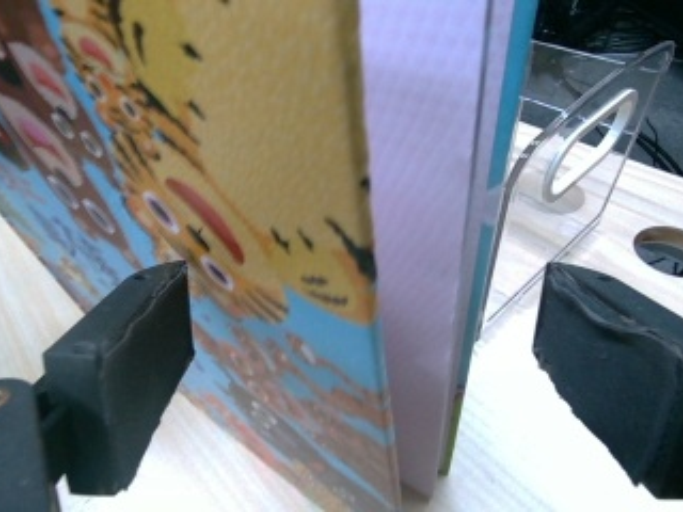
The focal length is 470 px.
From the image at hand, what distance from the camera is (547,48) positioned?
294 mm

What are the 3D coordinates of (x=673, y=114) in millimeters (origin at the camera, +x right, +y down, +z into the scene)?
(1015, -435, 1456)

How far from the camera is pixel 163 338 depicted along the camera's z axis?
7.8 cm

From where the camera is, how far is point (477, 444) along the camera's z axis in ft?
0.84

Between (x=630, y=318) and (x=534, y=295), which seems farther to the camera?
(x=534, y=295)

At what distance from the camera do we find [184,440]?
0.900 feet

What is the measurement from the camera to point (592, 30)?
5.845 feet

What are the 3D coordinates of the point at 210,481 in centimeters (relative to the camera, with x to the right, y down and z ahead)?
(-7.4, 12.6, 25.6)

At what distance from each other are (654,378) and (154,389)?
75mm

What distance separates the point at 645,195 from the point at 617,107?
0.16m

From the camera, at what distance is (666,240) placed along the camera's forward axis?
0.35 metres

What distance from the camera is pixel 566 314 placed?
3.23 inches

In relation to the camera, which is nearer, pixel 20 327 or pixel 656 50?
pixel 656 50

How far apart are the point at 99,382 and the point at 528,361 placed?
0.27 m

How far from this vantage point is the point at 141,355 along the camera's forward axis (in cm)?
7.1

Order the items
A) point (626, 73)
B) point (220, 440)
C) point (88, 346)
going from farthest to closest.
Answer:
point (220, 440) → point (626, 73) → point (88, 346)

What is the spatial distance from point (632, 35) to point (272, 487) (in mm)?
2164

